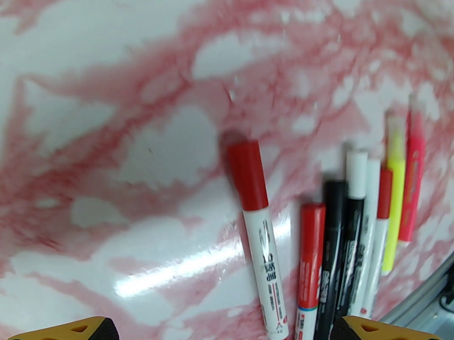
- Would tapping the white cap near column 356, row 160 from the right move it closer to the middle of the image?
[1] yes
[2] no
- [1]
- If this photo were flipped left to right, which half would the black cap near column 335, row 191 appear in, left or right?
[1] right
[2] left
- [2]
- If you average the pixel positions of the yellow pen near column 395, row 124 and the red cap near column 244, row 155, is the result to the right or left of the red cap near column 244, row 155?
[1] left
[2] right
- [2]
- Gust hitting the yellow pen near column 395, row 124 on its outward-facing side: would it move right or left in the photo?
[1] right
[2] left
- [2]
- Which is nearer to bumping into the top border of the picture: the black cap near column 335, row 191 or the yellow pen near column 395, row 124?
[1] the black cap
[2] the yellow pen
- [2]
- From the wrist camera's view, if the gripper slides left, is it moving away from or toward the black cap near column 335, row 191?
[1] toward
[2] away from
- [2]
